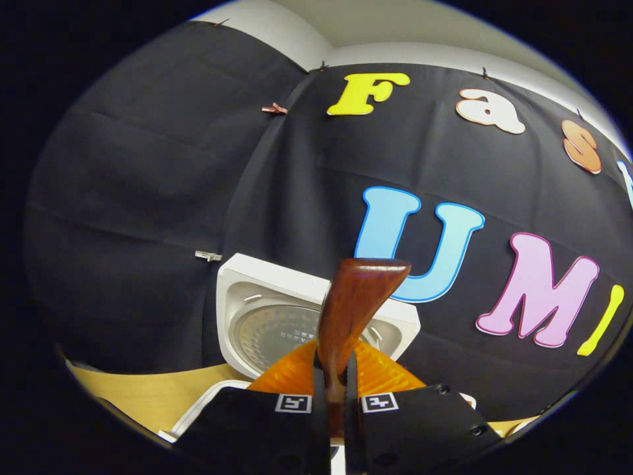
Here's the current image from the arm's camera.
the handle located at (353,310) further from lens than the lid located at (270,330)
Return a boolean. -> False
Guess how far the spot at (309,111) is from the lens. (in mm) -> 723 mm
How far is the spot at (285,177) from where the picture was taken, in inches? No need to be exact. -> 27 in
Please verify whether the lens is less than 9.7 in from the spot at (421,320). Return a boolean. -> False
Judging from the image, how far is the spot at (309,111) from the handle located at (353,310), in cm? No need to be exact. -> 89 cm
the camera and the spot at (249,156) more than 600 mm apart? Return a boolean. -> True
